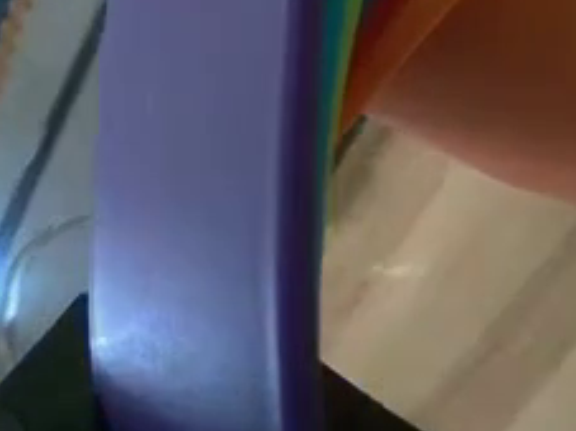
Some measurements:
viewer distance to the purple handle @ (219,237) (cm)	6.3
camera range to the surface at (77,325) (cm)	9.0
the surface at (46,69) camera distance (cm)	195.8
